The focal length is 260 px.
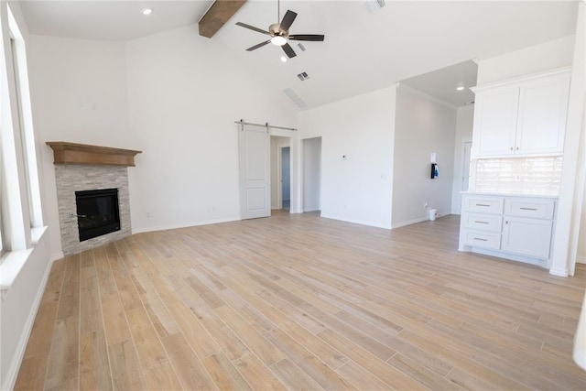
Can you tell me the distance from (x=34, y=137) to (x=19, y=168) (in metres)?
1.18

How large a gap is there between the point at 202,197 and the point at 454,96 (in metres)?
6.41

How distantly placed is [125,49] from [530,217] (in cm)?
705

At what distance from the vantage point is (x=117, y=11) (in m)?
3.71

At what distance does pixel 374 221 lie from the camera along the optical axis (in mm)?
5820

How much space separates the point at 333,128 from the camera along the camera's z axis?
6.62 meters

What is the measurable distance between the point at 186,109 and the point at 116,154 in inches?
72.3

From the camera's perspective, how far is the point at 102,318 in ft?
7.12

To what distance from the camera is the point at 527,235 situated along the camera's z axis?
337cm

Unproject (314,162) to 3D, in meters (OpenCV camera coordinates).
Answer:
(0.68, -1.05, 8.17)

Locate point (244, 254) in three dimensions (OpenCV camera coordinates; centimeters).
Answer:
(-72, 88, 387)

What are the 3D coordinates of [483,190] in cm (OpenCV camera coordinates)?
(304, -7, 410)

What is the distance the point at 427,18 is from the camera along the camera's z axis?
370 centimetres

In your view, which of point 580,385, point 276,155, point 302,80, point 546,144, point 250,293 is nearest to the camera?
point 580,385

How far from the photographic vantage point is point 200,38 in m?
5.71

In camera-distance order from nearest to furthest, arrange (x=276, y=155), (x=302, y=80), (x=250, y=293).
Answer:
(x=250, y=293) → (x=302, y=80) → (x=276, y=155)

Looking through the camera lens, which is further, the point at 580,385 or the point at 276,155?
the point at 276,155

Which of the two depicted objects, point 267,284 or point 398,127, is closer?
point 267,284

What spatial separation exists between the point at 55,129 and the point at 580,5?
22.5 ft

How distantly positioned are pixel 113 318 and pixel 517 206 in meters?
4.77

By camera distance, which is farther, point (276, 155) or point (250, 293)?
point (276, 155)

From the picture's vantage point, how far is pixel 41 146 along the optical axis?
3.53m

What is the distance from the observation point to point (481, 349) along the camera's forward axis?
178cm
